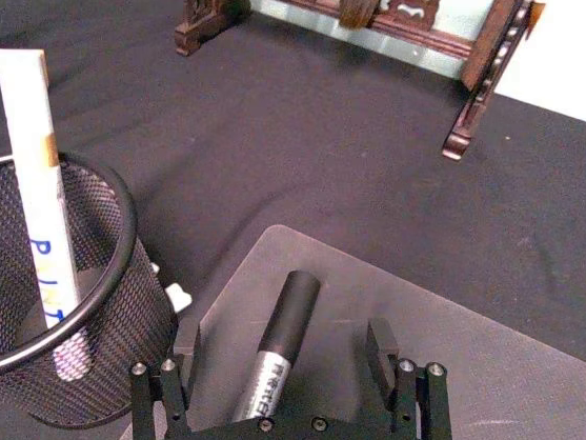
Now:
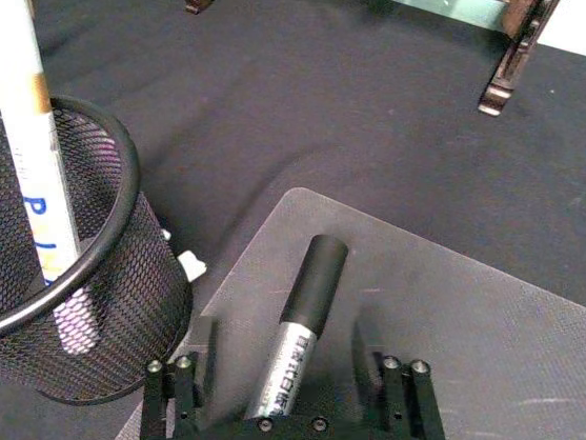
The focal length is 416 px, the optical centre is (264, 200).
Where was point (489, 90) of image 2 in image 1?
[451, 137]
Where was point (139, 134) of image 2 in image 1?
[131, 171]
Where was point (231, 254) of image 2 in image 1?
[215, 286]
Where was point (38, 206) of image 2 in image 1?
[43, 248]
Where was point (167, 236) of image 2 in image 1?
[156, 269]
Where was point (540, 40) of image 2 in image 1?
[496, 92]
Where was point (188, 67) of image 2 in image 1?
[178, 108]
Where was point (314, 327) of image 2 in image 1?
[288, 356]
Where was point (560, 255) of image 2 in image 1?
[510, 289]
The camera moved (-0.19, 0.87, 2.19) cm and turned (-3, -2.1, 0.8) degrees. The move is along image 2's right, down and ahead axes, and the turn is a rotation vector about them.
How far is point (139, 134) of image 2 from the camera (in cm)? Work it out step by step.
In image 1: (131, 171)
Lens distortion: small
Corrected for the turn = (131, 171) rotated by (3, 2.1, -0.8) degrees = (146, 151)
Parallax in y = 151 - 134 = 17 px
Pixels from centre = 151 - 200 = -49 px
Depth = (focal length × move down - pixels from centre × move ahead) / parallax = (416 × 0.87 - (-49) × 2.19) / 17 = (361.92 - (-107.31)) / 17 = 469.23 / 17 = 27.6 cm
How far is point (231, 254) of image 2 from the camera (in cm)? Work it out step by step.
In image 1: (215, 286)
Lens distortion: small
Corrected for the turn = (215, 286) rotated by (3, 2.1, -0.8) degrees = (232, 264)
Parallax in y = 264 - 254 = 10 px
Pixels from centre = 264 - 200 = 64 px
Depth = (focal length × move down - pixels from centre × move ahead) / parallax = (416 × 0.87 - 64 × 2.19) / 10 = (361.92 - 140.16) / 10 = 221.76 / 10 = 22.2 cm
